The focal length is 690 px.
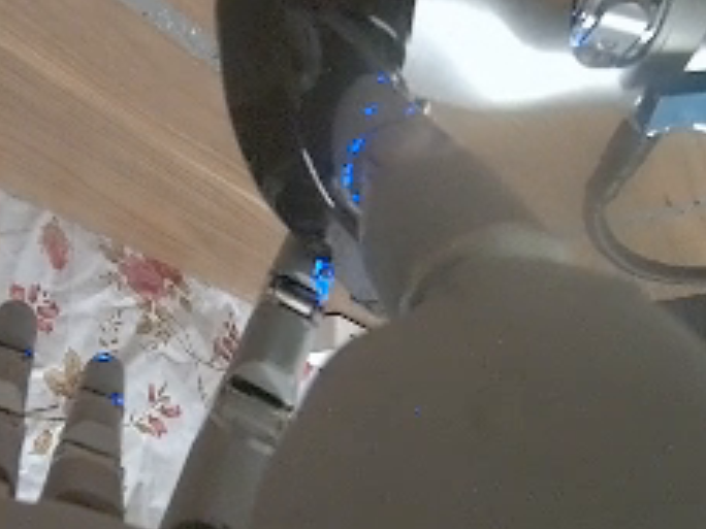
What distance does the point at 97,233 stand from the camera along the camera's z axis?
654 millimetres

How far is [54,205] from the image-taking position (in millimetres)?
597

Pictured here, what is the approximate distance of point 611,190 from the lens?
2.036ft

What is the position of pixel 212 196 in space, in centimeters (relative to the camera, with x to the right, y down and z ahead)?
(-12.4, -5.4, 59.9)

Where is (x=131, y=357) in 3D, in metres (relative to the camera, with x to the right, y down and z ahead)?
(-0.212, 0.082, 0.632)

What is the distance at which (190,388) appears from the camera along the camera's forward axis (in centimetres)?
68.2

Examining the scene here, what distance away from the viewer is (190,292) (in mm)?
748

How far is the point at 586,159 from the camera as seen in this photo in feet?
1.921

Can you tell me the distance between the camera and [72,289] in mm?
602

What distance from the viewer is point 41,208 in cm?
60.1

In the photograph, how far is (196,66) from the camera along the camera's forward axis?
447mm
